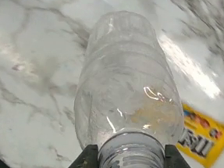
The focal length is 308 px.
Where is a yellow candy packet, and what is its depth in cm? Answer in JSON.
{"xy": [206, 139], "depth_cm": 40.4}
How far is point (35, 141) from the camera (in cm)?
41.3
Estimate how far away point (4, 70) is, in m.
0.392
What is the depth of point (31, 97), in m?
0.401
